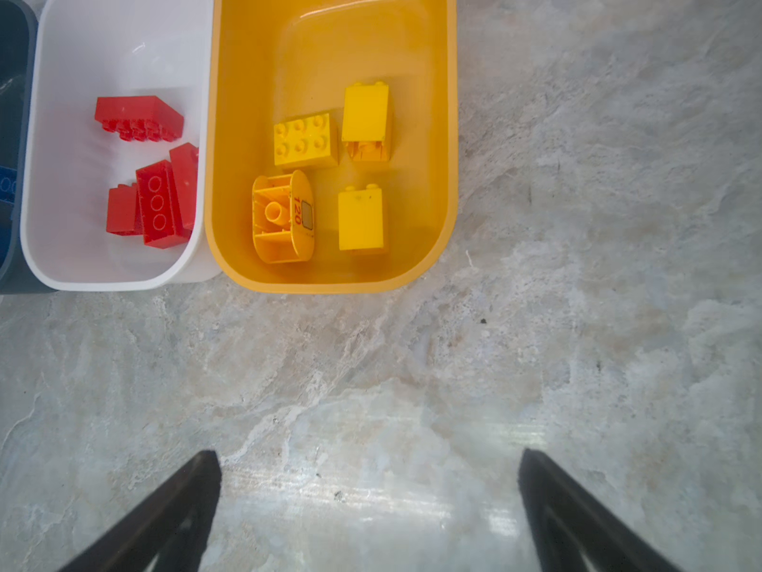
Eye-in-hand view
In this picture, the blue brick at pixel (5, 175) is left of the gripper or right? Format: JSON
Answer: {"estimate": "left"}
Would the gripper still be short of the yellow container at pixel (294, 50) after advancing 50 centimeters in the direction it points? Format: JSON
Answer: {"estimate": false}
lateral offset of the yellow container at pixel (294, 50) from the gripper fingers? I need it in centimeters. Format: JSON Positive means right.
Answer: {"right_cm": -6}
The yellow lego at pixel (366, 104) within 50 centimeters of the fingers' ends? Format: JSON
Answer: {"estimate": true}
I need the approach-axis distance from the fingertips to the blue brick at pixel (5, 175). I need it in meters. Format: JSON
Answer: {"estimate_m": 0.27}
